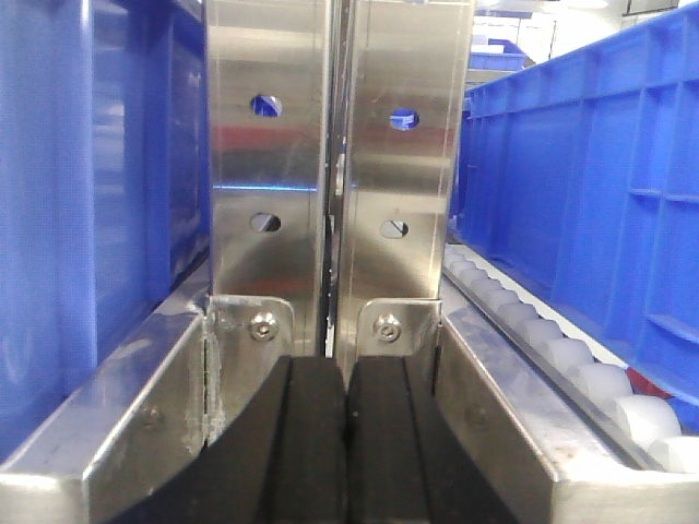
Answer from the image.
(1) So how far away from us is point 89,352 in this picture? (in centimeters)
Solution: The camera is 19.4 cm from point 89,352.
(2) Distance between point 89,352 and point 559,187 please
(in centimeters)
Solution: Roughly 29.9 cm in a straight line.
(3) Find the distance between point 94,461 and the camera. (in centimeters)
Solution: Estimated at 11.7 cm.
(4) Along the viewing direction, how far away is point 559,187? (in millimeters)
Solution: It's roughly 360 mm from the lens.
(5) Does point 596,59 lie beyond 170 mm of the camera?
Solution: Yes.
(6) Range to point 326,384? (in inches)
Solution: I'd estimate 3.7 in.
